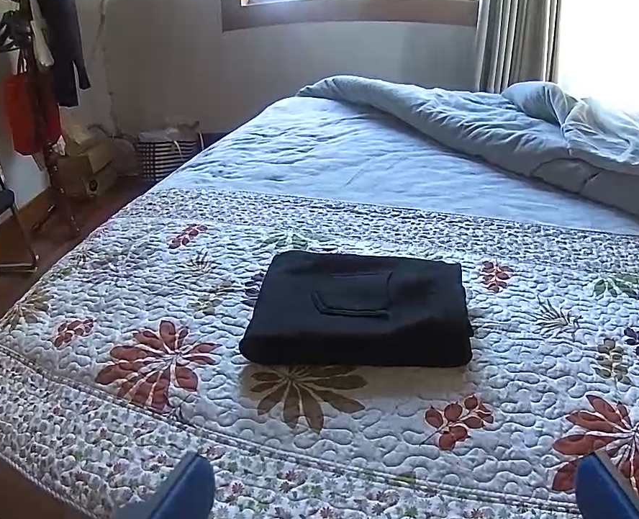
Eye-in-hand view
Kindly provide the distance between the floral quilt at (537, 440) and pixel (323, 156). About 101.1cm
Kindly provide the distance between pixel (264, 70) and pixel (394, 481). About 240.5cm
Kindly provide the distance between pixel (312, 157) and pixel (194, 409). About 90.4cm
Kindly provide the distance between pixel (388, 36) and pixel (175, 265). About 183.0cm
Give me the depth of the floral quilt at (537, 440). About 42.5cm
Of pixel (394, 481) and pixel (194, 409), which has the smaller depth? Pixel (394, 481)
Is pixel (323, 156) further away from the camera than pixel (264, 70)? No
